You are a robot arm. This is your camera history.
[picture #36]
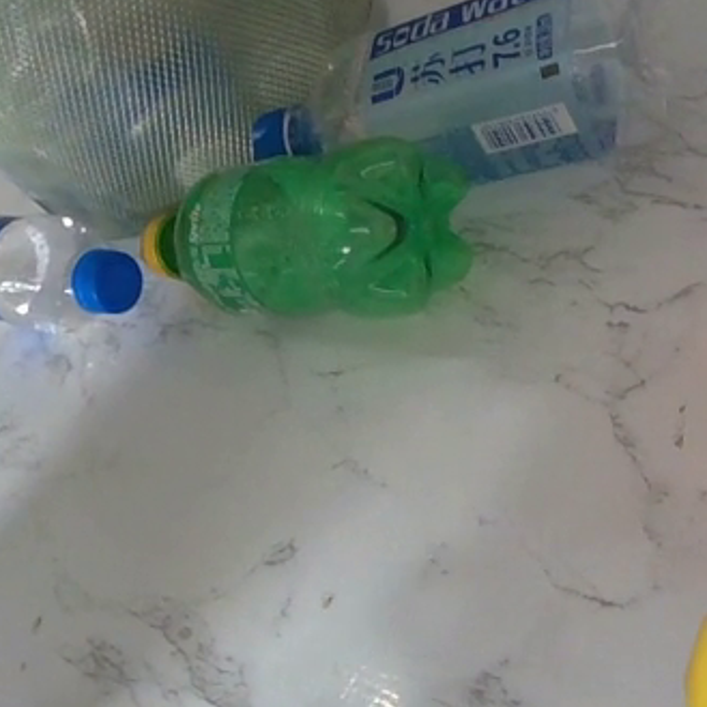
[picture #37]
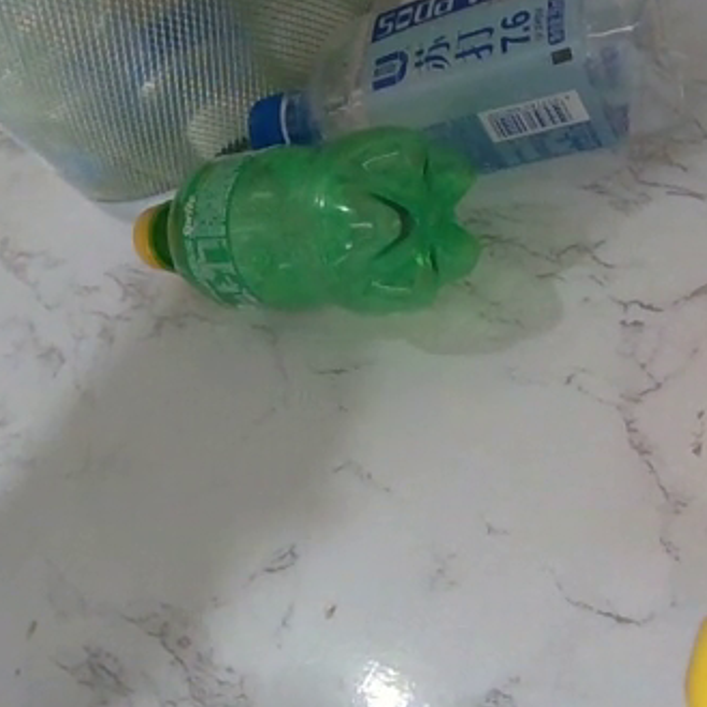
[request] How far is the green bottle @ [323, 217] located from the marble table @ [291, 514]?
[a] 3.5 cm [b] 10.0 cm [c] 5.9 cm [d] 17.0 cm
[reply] b
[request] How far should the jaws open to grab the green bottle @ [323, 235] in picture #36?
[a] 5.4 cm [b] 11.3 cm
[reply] a
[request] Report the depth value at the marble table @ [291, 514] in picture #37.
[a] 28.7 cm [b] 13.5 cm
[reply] a
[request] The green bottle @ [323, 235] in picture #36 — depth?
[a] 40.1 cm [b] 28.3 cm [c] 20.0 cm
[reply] b
